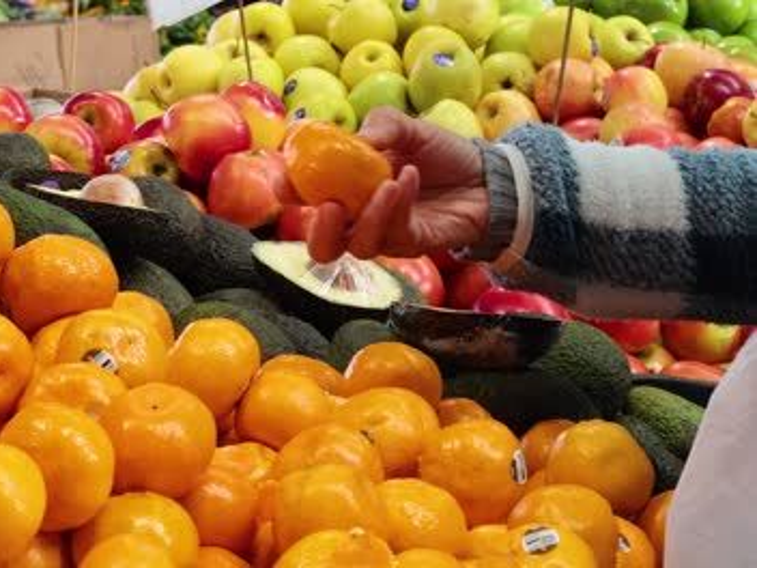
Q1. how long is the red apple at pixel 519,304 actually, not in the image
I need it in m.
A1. 0.07 metres

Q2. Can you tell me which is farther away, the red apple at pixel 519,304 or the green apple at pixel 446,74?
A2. the green apple

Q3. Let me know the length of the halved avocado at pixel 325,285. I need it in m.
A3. 0.11 metres

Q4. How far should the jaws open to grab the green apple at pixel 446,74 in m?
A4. 0.08 metres

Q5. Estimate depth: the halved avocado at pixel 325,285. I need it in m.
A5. 1.32 metres

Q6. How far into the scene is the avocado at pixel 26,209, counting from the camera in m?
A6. 1.22 metres

